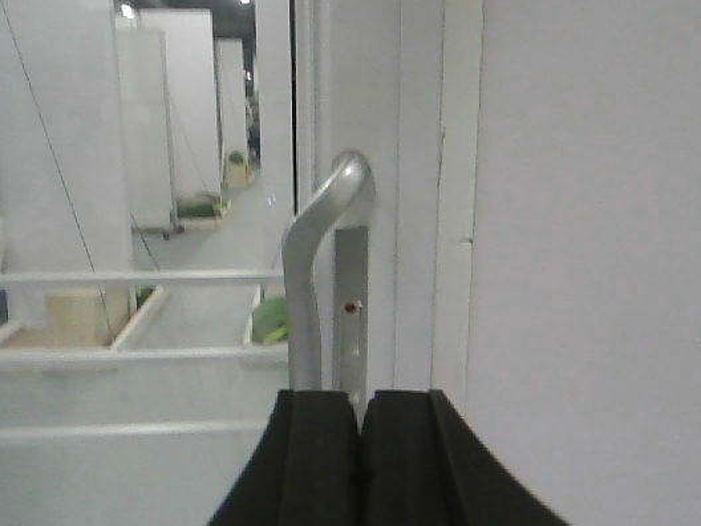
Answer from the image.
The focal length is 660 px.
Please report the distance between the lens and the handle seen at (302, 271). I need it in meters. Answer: 0.445 meters.
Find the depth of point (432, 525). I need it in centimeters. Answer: 8.4 centimeters.
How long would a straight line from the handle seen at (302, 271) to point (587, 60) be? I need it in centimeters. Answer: 26.6 centimeters.
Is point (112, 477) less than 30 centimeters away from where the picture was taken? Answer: No.
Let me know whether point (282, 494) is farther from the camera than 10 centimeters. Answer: No.
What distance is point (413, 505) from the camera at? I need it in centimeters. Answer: 8.7 centimeters.
